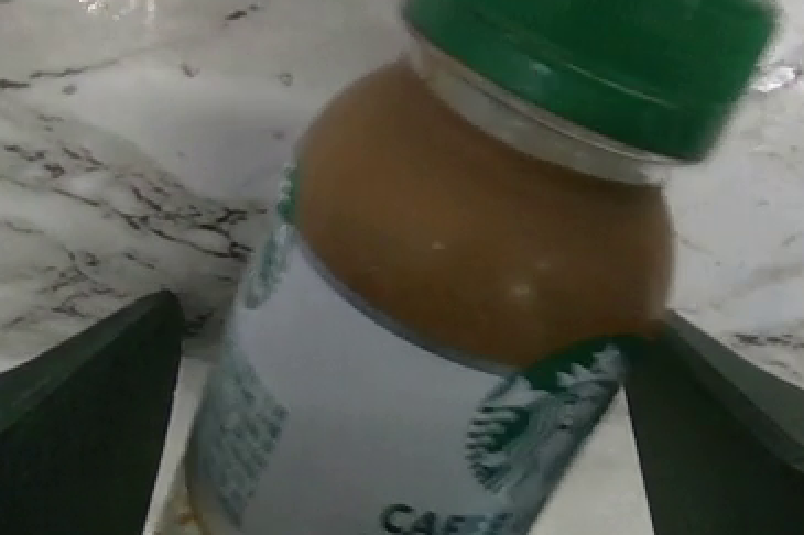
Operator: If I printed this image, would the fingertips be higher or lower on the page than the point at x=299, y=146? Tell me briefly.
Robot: The fingertips are lower in the image.
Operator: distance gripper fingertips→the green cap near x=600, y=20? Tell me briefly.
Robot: The gap is 0.075m.
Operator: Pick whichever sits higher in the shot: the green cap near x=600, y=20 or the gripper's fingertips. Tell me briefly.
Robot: In the shot, the green cap near x=600, y=20 appears higher than the gripper's fingertips.
